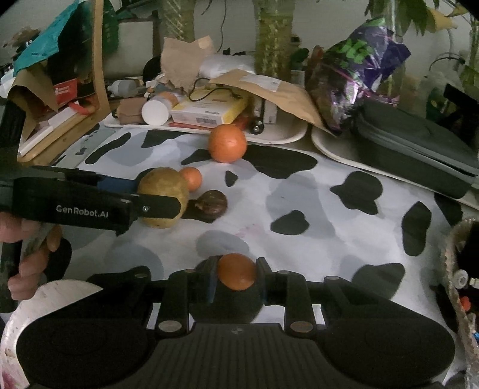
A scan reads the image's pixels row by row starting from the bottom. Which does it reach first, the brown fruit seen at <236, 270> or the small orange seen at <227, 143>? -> The brown fruit
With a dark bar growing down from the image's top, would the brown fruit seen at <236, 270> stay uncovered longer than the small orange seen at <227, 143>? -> Yes
